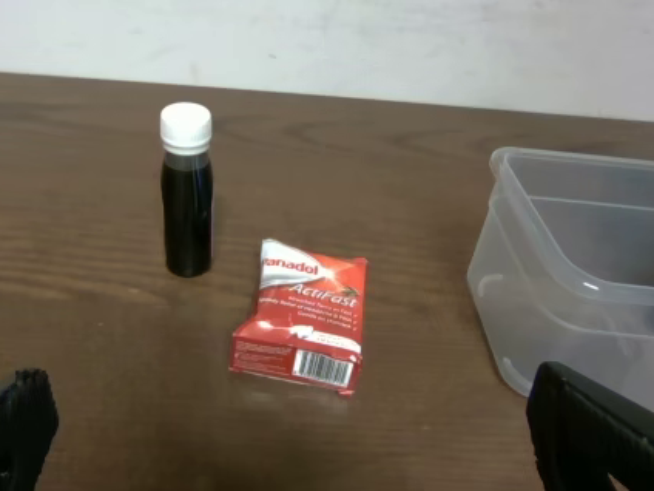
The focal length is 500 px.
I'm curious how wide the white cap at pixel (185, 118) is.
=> Around 28 mm
